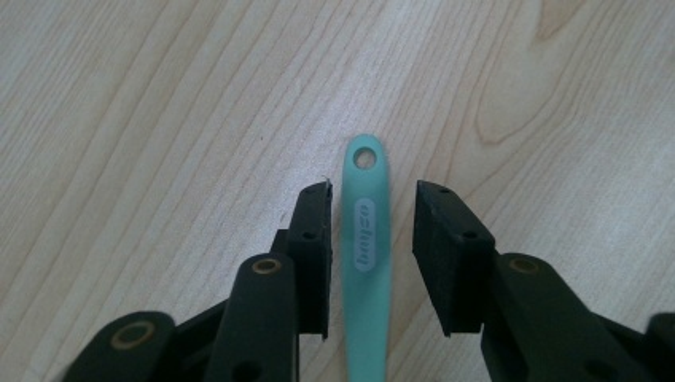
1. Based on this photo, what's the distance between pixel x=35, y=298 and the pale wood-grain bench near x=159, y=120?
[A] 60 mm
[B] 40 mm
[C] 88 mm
[C]
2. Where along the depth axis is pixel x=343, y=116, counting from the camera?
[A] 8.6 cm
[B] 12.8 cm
[B]
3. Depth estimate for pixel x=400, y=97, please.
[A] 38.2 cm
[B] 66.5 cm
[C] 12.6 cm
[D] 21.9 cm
[C]
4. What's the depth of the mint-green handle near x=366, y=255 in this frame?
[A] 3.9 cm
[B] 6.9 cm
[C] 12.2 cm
[C]
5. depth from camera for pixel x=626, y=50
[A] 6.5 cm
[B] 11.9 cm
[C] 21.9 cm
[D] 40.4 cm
[B]
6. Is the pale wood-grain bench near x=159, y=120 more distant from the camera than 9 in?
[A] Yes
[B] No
[B]
